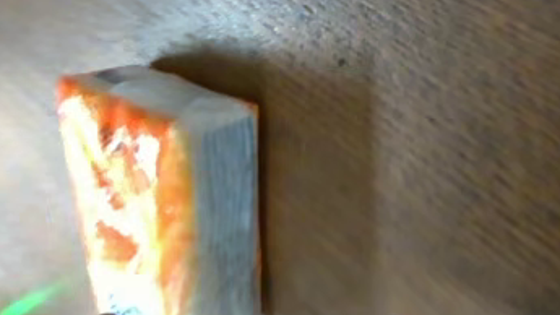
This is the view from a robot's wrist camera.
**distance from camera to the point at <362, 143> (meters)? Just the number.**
0.106

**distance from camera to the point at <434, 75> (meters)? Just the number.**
0.090

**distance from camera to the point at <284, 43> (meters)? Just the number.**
0.110

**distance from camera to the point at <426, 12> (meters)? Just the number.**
0.087

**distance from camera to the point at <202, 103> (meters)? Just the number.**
0.118

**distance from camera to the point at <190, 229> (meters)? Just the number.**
0.114

